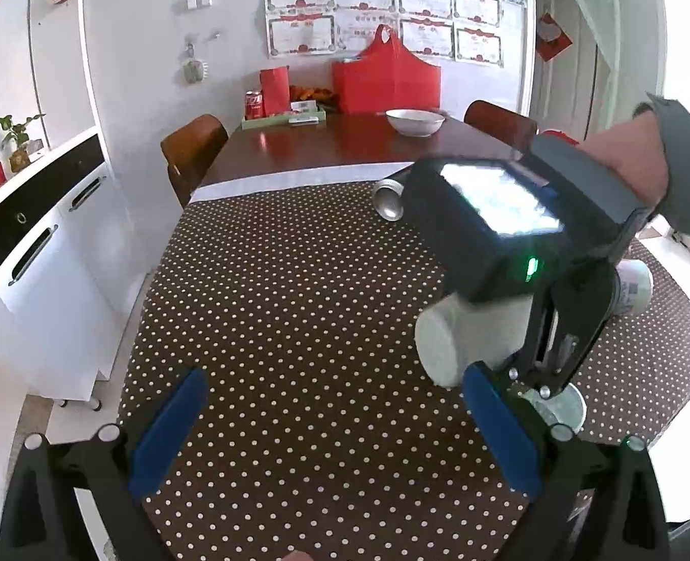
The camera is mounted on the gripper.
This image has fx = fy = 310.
Q: Find a white bowl. Give the pixel, then the depth in metres.
A: (414, 121), 0.757m
Q: How far is the spot at (323, 380) to the spot at (432, 410), in metres? Tell me briefly.
A: Straight-line distance, the spot at (323, 380) to the spot at (432, 410): 0.091m.
